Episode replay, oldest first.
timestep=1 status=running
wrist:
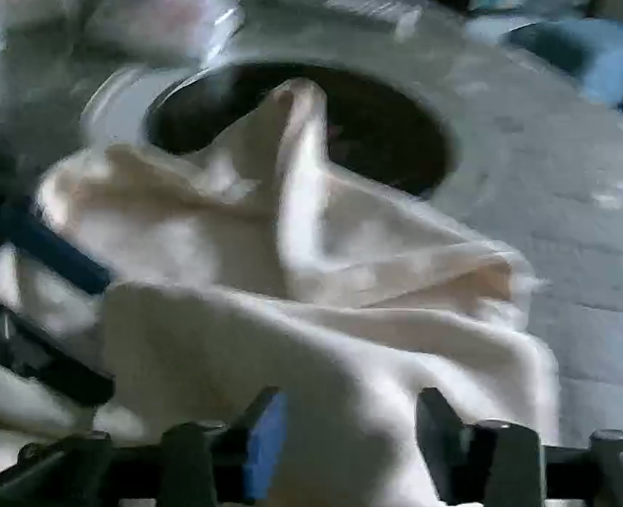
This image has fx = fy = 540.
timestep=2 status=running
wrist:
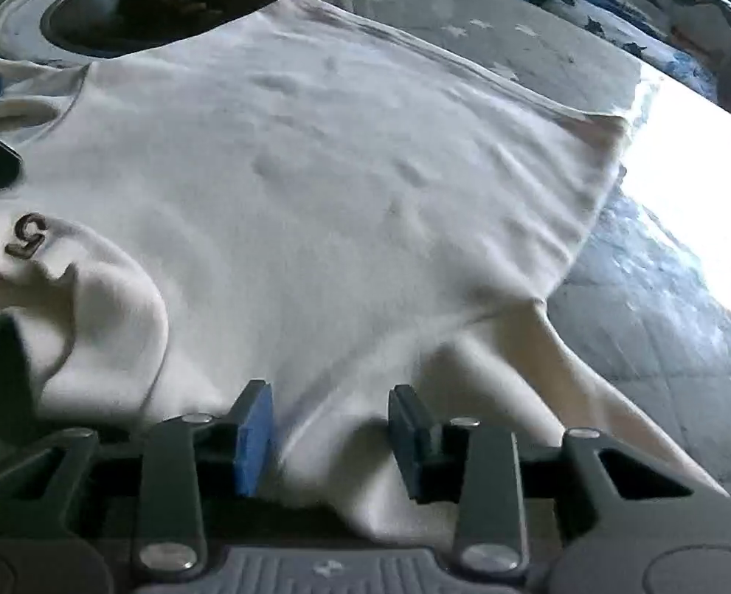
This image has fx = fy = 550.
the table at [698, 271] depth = 27.3 cm
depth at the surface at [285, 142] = 26.9 cm
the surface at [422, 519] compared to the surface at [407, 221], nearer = the surface at [422, 519]
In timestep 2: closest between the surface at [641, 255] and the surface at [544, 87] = the surface at [641, 255]
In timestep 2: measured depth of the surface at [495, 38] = 43.5 cm
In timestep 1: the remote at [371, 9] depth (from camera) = 58.4 cm
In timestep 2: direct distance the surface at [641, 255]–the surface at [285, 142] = 19.9 cm
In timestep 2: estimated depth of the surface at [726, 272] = 27.8 cm
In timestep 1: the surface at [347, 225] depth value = 29.9 cm
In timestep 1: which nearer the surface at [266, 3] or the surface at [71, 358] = the surface at [71, 358]
